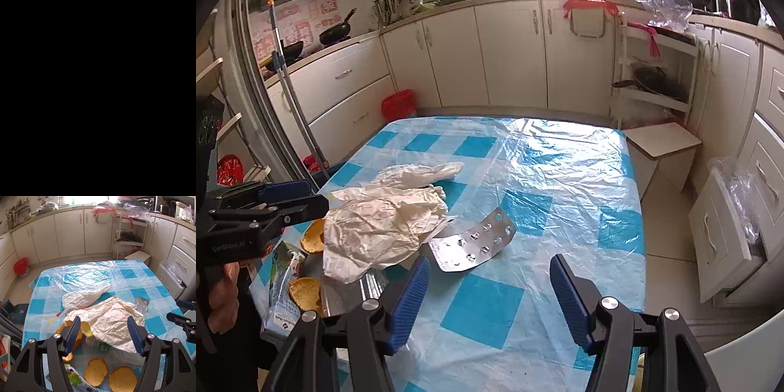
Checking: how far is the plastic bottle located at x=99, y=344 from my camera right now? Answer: 14.6 cm
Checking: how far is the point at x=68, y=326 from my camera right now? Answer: 9.2 cm
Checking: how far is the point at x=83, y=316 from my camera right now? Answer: 16.5 cm
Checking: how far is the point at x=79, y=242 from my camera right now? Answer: 110.3 cm
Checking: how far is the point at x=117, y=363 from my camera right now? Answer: 15.2 cm
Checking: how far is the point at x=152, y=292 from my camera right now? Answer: 28.4 cm
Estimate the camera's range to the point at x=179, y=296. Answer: 59.6 cm
